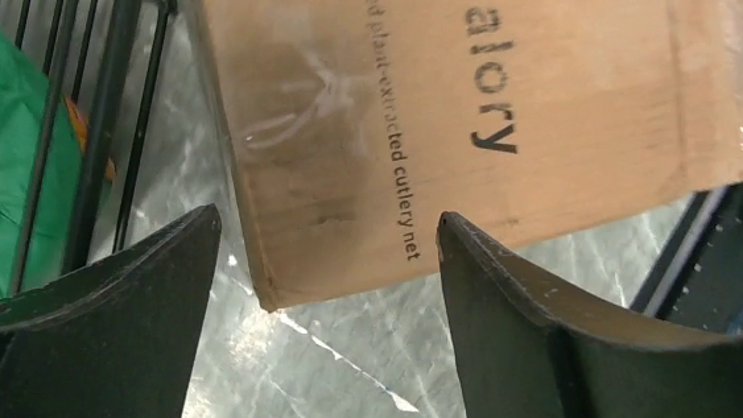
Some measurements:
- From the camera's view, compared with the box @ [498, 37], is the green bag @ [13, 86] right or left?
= left
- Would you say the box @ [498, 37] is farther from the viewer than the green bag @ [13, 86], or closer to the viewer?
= farther
